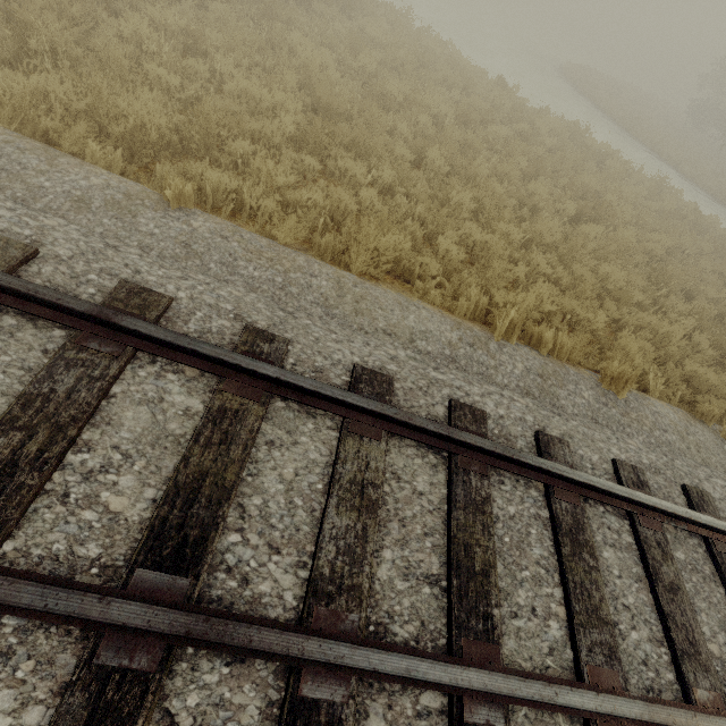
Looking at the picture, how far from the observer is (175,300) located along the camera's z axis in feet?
9.80

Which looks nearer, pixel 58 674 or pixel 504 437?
pixel 58 674

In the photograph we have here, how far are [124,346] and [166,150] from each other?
3899 millimetres

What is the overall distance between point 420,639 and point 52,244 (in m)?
3.92

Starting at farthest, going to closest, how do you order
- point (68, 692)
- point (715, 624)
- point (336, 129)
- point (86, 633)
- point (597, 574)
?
point (336, 129) > point (715, 624) > point (597, 574) > point (86, 633) > point (68, 692)

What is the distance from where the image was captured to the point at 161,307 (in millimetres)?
2840

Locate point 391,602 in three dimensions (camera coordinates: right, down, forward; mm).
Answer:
(187, 1548, 2342)

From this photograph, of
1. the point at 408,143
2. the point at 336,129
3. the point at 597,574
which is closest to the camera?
the point at 597,574

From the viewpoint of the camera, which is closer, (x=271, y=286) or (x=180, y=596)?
(x=180, y=596)

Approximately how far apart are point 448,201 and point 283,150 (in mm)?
3093

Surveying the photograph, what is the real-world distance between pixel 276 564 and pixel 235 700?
2.04 ft

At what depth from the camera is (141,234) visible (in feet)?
11.3

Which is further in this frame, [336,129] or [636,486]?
[336,129]

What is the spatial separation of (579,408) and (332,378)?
3.20 metres

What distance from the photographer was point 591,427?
4199 mm

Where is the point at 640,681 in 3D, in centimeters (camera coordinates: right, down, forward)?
(203, 233, 266)

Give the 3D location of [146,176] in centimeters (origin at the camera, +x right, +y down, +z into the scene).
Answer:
(-276, -239, 464)

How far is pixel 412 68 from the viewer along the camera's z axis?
10.7 metres

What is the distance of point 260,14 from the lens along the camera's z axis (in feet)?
28.4

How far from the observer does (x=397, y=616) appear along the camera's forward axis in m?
2.30

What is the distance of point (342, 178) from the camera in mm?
6035
